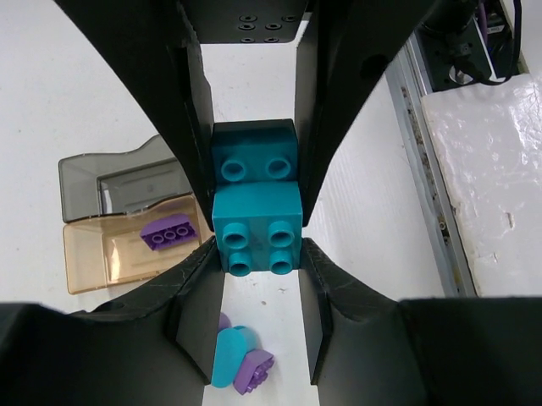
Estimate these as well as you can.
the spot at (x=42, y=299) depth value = 0.43 m
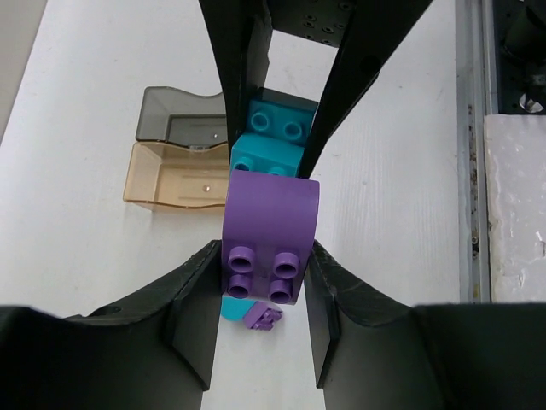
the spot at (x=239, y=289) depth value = 0.13 m
